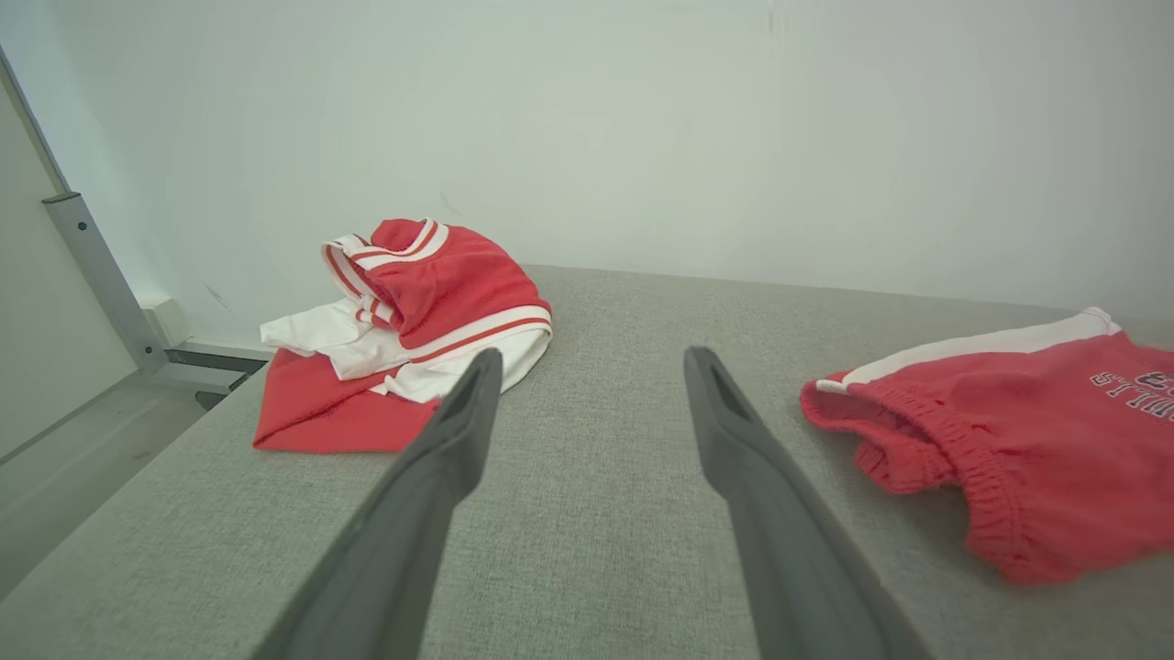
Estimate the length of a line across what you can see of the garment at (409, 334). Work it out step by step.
Physical span: about 18.2 cm
Edge pixels: (265, 338), (550, 331)
Apparent span = sqrt((550 - 265)^2 + (338 - 331)^2) = 285 px
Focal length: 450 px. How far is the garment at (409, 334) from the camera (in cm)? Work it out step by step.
Distance from the camera = focal length * physical span / apparent span = 450 * 18.2 / 285 = 28.7 cm
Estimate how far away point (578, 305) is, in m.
0.397
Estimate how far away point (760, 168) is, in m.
0.561
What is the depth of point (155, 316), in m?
0.774
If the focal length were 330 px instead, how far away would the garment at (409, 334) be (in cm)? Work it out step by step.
Distance from the camera = focal length * physical span / apparent span = 330 * 18.2 / 285 = 21.1 cm
